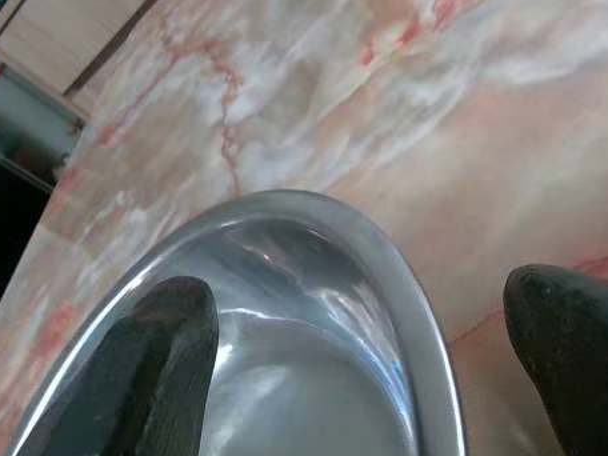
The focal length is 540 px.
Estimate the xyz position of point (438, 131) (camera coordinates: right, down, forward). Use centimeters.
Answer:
(4.5, -3.3, 18.3)

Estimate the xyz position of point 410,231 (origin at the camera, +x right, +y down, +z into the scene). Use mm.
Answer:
(32, 1, 164)

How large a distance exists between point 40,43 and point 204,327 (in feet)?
3.827

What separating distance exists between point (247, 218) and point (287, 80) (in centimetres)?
16.7

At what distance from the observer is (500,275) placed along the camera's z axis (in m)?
0.134

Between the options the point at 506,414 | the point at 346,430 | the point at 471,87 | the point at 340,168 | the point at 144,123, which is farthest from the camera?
the point at 144,123

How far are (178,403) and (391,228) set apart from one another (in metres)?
0.112

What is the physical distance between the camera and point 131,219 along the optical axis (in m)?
0.351

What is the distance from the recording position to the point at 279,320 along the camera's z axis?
0.157 meters

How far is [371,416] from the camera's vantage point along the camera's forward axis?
131mm

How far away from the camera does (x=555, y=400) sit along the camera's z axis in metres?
0.084

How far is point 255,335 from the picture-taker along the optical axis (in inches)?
6.33

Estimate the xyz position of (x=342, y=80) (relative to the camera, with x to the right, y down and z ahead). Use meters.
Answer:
(0.018, -0.068, 0.253)

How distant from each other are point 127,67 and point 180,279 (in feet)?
2.063

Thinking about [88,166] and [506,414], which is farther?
[88,166]

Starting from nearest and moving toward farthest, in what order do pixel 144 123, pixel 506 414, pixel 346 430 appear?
pixel 506 414 → pixel 346 430 → pixel 144 123

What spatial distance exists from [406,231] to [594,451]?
0.322 feet

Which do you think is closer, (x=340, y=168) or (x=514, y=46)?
(x=514, y=46)

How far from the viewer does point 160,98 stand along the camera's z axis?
47.8 cm

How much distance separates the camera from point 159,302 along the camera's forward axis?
0.281ft

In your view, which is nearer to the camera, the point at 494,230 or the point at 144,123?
the point at 494,230

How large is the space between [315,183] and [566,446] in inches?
5.96

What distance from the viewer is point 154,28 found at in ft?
2.237
